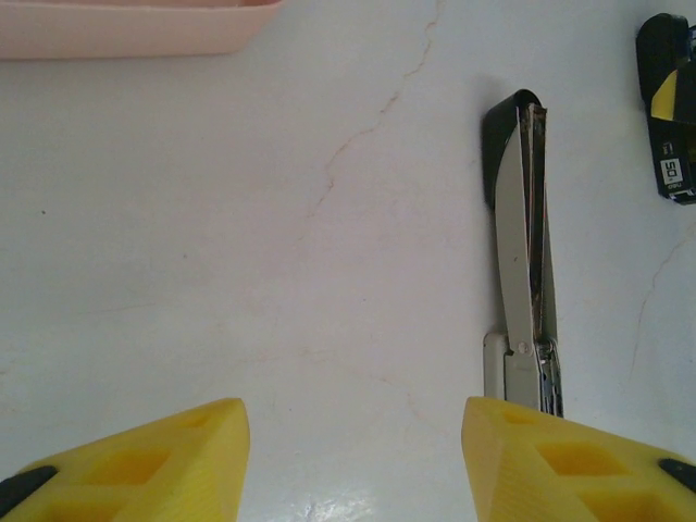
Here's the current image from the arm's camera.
What's the front-to-back distance from point column 53, row 69 to the stapler seen at column 518, row 250, relative to the camera?

0.077 metres.

Does point column 116, row 63 appear closer to the camera than point column 660, row 216 in this picture?

Yes.

Can you tell how far the pale table seen at column 272, row 272 is from the camera?

0.185 metres.

